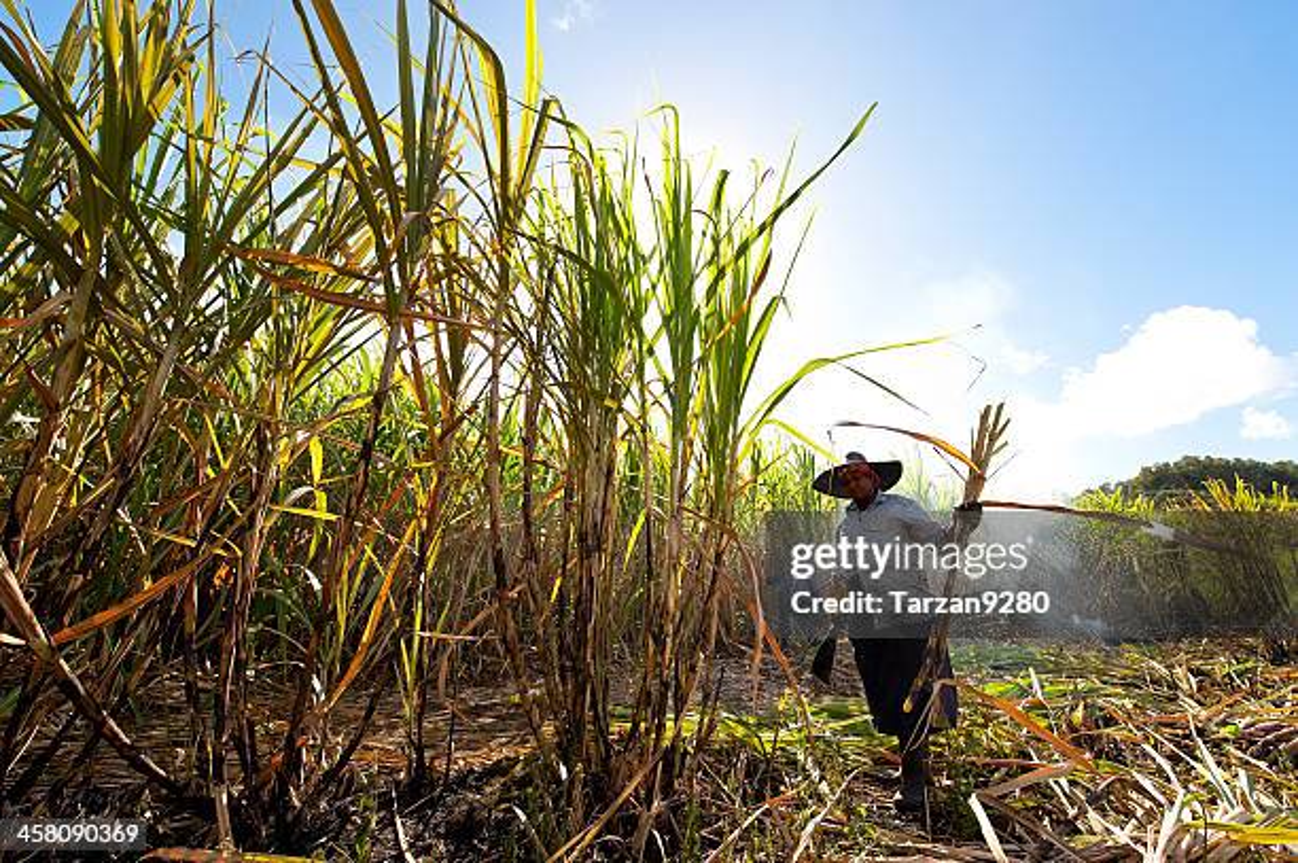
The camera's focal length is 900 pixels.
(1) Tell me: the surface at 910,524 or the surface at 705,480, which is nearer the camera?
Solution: The surface at 705,480 is nearer the lens.
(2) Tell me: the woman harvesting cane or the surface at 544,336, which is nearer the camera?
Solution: The surface at 544,336 is nearer the lens.
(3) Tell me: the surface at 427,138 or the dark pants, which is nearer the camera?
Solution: The surface at 427,138 is nearer the lens.
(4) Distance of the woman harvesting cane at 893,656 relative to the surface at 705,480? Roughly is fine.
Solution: Around 2.2 metres, point to point.
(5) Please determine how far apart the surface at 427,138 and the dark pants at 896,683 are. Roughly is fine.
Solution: 3.4 metres
